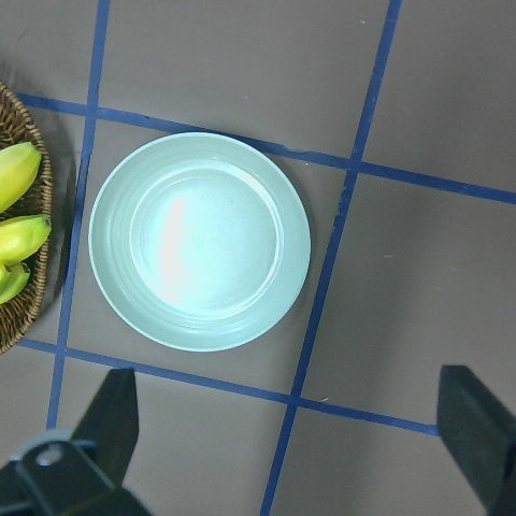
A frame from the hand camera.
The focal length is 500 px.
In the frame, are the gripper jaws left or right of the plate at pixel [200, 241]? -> right
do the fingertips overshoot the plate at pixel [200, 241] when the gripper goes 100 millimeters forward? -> no
